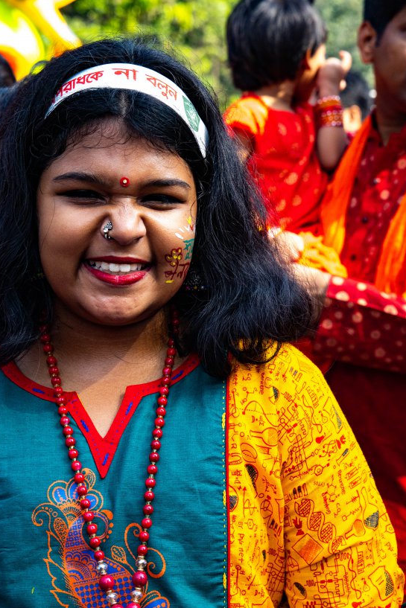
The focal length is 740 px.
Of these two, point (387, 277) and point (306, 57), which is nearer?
point (387, 277)

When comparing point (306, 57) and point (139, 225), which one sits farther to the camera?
point (306, 57)

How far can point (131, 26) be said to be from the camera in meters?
9.44

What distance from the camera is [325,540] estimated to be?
61.1 inches

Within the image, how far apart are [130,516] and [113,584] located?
137 millimetres

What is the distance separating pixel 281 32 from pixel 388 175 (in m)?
1.04

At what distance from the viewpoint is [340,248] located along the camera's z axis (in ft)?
7.88

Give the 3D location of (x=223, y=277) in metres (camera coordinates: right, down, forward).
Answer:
(0.05, -0.06, 1.76)

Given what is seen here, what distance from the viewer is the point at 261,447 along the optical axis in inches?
61.7

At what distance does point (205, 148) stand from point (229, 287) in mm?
330

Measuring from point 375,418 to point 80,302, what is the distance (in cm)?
109

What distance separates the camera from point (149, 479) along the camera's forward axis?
152 cm

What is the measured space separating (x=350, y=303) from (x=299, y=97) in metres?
1.54

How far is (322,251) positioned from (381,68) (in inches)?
25.7

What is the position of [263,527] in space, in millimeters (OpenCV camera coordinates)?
(128, 473, 1569)

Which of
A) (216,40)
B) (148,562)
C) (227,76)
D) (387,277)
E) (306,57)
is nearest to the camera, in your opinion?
(148,562)

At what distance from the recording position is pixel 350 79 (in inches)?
241

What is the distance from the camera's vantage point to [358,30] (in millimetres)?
2556

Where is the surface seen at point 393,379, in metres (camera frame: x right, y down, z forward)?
(0.56, 0.22, 2.20)

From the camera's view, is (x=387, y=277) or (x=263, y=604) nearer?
(x=263, y=604)

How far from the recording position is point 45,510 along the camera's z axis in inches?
59.4

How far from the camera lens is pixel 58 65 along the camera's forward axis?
171 centimetres

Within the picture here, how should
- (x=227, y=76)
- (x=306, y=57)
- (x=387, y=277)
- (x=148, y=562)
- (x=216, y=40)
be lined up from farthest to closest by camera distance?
(x=227, y=76), (x=216, y=40), (x=306, y=57), (x=387, y=277), (x=148, y=562)
